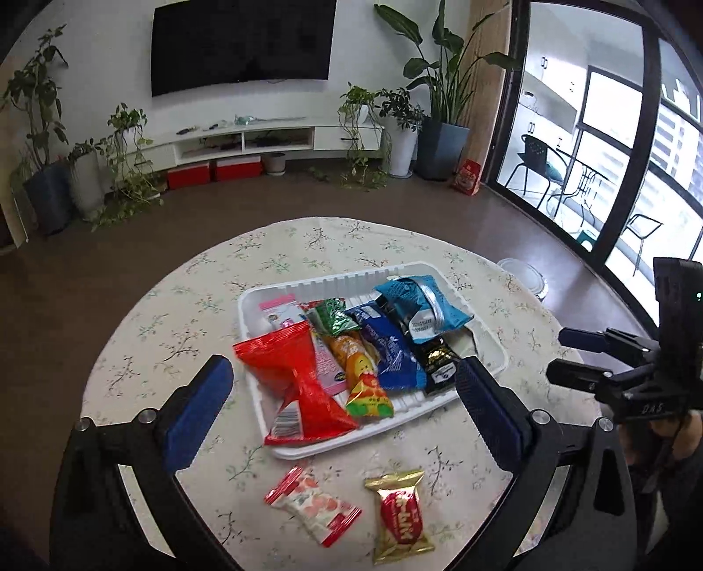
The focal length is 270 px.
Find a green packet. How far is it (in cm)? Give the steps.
Pixel: (328, 316)
Opposite edges: (316, 329), (344, 313)
Apparent span = √((344 − 316)² + (329 − 313)²) = 32 px
Real span ≈ 3.7 cm
Distance from the camera = focal length × real span ÷ apparent span = 270 × 3.7 ÷ 32 = 31.2 cm
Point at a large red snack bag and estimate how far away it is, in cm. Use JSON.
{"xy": [308, 415], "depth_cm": 18.4}
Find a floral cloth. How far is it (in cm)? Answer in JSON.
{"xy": [184, 322], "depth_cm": 30.1}
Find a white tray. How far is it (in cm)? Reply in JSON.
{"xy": [355, 286], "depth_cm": 35.9}
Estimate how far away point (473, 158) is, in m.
2.11
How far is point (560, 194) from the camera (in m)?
2.10
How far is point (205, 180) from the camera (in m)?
1.75
